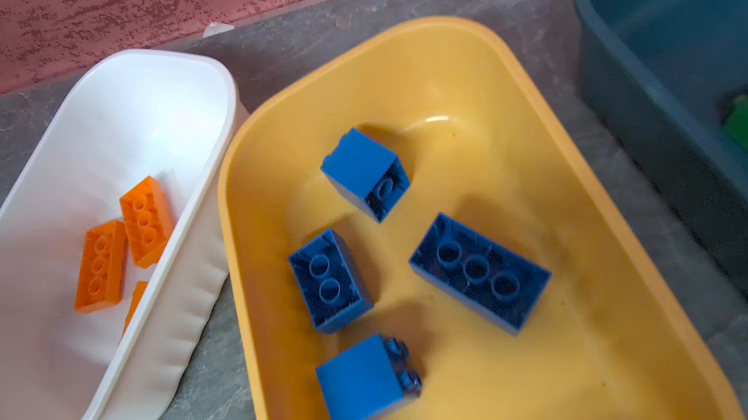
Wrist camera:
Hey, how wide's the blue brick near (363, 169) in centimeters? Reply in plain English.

I'd say 4.8 cm.

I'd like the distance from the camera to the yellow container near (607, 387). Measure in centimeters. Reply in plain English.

About 18.3 cm.

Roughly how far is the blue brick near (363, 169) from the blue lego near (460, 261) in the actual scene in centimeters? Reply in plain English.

Looks like 7.4 cm.

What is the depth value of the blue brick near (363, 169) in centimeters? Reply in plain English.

Its depth is about 22.7 cm.

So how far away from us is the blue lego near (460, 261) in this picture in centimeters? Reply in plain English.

Maybe 20.4 cm.

